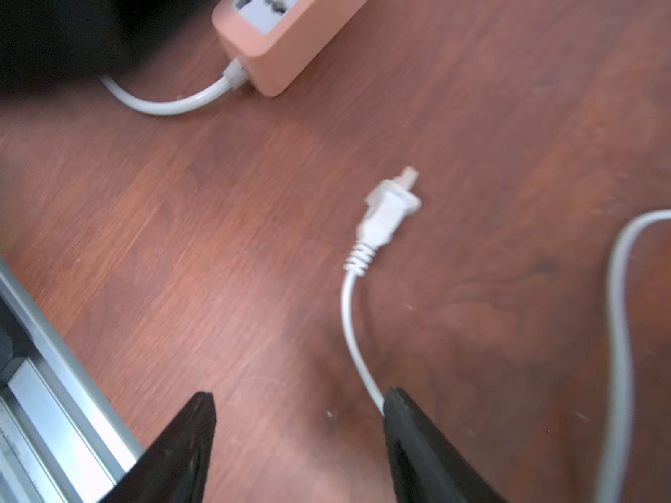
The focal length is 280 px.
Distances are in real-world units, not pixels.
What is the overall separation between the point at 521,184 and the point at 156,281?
0.696 ft

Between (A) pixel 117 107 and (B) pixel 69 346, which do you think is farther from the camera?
(A) pixel 117 107

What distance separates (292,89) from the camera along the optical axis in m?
0.18

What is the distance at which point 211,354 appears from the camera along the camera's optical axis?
15.4 cm

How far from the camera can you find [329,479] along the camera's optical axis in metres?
0.14

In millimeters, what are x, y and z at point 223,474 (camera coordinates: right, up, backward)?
(-59, -110, -143)

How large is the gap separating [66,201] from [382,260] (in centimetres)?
21.9

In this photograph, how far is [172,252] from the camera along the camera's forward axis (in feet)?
0.55

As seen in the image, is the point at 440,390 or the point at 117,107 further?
the point at 117,107

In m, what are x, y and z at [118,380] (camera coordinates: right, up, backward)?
(-0.131, -0.073, -0.156)

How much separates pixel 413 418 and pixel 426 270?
0.08 meters

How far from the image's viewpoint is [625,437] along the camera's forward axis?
5.33 inches

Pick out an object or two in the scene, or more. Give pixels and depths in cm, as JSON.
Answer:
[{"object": "peach power strip", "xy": [282, 39], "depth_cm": 14.9}]

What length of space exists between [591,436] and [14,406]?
1.040 feet

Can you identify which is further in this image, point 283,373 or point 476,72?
point 476,72

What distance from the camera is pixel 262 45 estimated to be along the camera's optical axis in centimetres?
14.6

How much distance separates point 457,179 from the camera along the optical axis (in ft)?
0.53

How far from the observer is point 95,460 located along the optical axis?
0.491 ft
